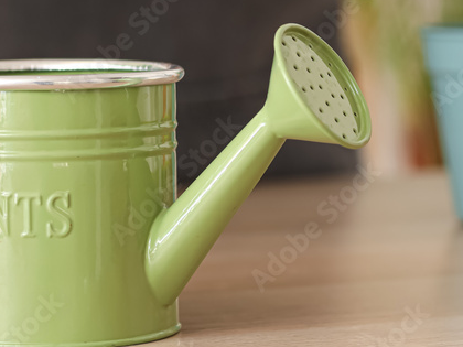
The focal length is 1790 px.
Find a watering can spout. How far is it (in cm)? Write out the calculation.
Position in the image: (251, 152)
Edge pixels: (150, 286), (340, 60)
Span in pixels = sqrt((340 - 150)^2 + (286 - 60)^2) = 295 px
True span: about 10.1 cm
Depth = focal length * true span / span in pixels = 1790 * 10.1 / 295 = 61.3 cm
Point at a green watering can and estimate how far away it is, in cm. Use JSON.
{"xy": [70, 192], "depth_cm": 59.9}
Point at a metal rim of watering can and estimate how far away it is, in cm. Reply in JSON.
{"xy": [40, 74], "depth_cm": 65.6}
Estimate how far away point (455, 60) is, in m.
0.84
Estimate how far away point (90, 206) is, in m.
0.60
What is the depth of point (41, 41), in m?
1.05
